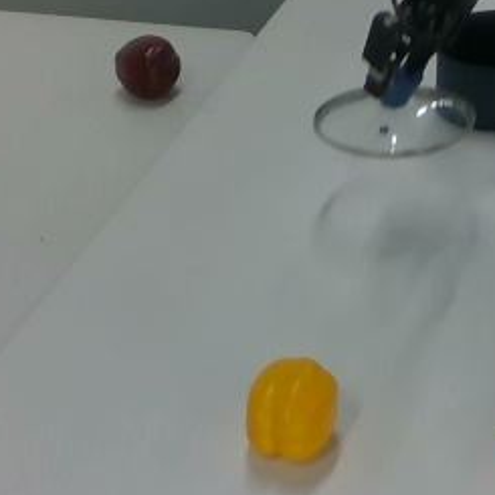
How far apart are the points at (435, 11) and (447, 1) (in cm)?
3.9
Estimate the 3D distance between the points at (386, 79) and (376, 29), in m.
0.071
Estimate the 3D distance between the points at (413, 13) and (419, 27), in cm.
2.6
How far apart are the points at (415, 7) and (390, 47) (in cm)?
4.3
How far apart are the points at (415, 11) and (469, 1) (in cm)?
5.2
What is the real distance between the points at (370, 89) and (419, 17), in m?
0.096
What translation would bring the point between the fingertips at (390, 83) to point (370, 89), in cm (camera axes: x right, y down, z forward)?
-2.4, 1.2, -3.2
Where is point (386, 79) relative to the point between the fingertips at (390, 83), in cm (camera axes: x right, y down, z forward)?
-1.0, 0.4, -4.4
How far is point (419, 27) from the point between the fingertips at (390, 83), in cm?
9.3
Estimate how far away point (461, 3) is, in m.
1.161
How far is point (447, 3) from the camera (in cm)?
115.8
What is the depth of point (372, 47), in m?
1.202
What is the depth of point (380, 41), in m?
1.183
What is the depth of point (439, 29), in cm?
122.5
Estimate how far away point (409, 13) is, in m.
1.178
